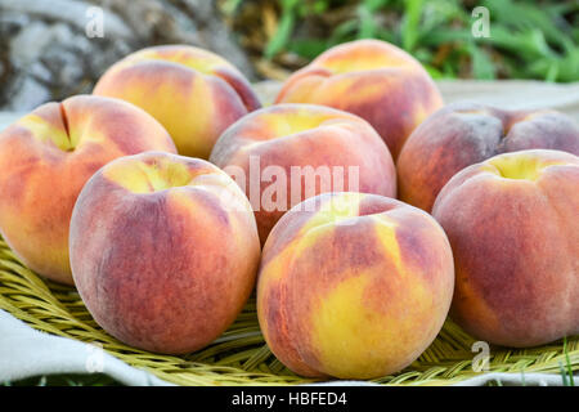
1. Who's farther from the camera here, the spot at pixel 218,113 or the spot at pixel 344,207?
The spot at pixel 218,113.
2. How much farther off is the spot at pixel 45,231 than the spot at pixel 402,299?
7.4 cm.
3. distance camera the peach @ 164,250
39.8 cm.
4. Find the distance between the spot at pixel 45,231 and the peach @ 164,250.
7.9 cm.
5. Compute the norm of the vector from the spot at pixel 218,113 to the spot at pixel 402,299.
16.9 cm.
